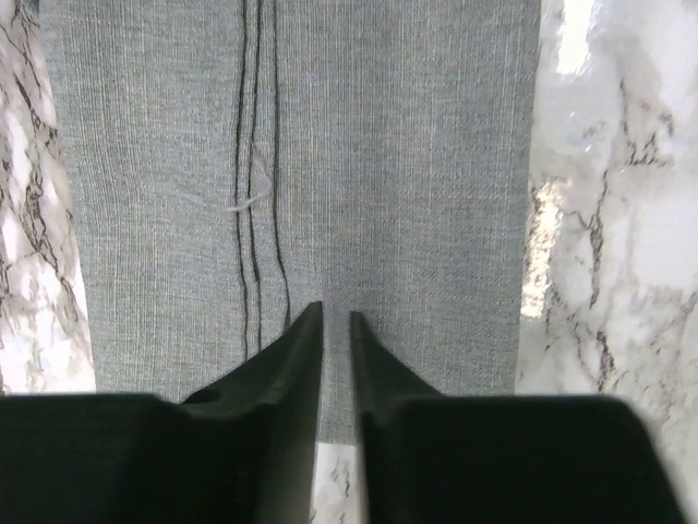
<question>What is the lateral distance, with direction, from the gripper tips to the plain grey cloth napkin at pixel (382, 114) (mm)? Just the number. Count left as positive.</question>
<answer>-17</answer>
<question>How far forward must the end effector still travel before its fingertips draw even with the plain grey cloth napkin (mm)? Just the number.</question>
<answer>54</answer>
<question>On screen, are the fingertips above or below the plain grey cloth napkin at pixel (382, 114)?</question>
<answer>below</answer>
